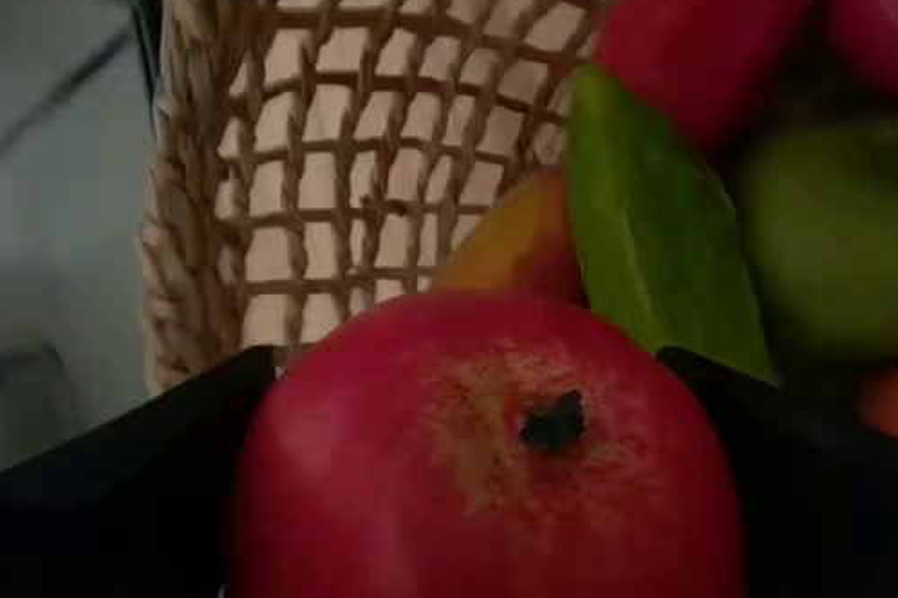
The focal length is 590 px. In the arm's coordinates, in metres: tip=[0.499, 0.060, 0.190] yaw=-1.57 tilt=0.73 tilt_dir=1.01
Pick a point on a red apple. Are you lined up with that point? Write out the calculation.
Red apple: pixel (492, 463)
Where the gripper would land if it went straight down: (475, 380)
Error right in the image ≈ 0.024 m
Error up in the image ≈ -0.002 m
Image right, in the arm's axes = (cos(yaw), sin(yaw)) = (cos(-1.57), sin(-1.57)) = (0.001, -1.000)
Image up, in the arm's axes = (-sin(yaw), cos(yaw)) = (1.000, 0.001)
Move = error right · image right + error up · image up = 0.024 · (0.001, -1.000) + (-0.002) · (1.000, 0.001) = (-0.002, -0.024) m
Target = tip + move = (0.499, 0.060) + (-0.002, -0.024) = (0.497, 0.036) m
Length of the move = √((-0.002)² + (-0.024)²) = 0.024 m
Lined up (within 0.02 m)? 0.024 ≥ 0.02, so no
